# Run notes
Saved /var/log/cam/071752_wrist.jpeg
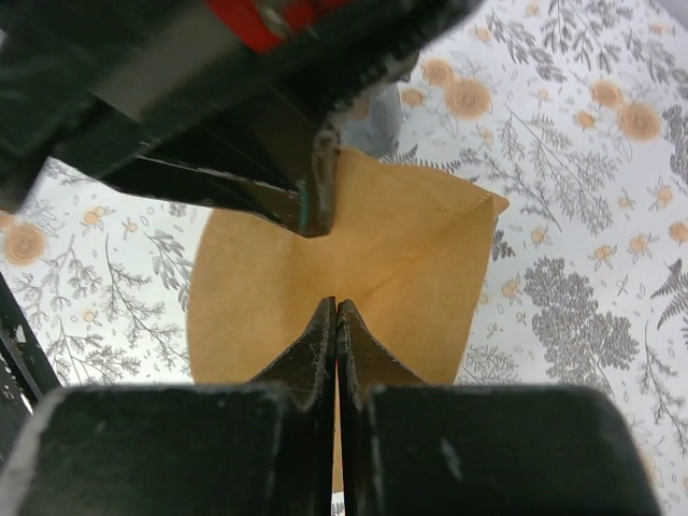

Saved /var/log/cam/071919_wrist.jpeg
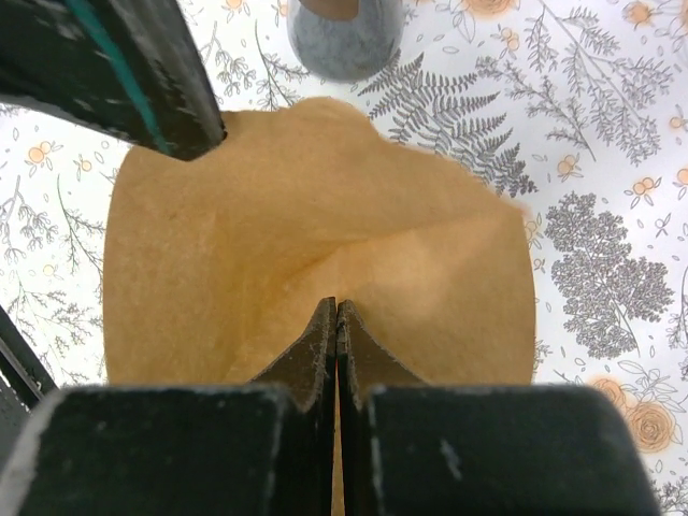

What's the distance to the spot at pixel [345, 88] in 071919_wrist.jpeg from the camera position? 332mm.
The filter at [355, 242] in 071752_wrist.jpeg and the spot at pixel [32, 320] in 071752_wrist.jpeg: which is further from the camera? The spot at pixel [32, 320] in 071752_wrist.jpeg.
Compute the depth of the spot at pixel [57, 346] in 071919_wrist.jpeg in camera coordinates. 336mm.
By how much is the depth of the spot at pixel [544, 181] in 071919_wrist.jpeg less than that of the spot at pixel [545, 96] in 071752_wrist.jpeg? 94mm.
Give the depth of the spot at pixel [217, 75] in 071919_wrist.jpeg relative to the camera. 334mm.
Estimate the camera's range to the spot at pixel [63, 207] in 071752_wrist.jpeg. 400mm.
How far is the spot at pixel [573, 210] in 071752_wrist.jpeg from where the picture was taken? 399mm.
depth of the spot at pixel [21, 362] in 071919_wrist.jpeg 337mm.
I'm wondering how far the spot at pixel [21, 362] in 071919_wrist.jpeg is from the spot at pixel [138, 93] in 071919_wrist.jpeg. 369mm.
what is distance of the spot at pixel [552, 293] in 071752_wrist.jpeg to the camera 383mm.
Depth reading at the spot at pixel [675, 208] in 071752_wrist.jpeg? 399mm.
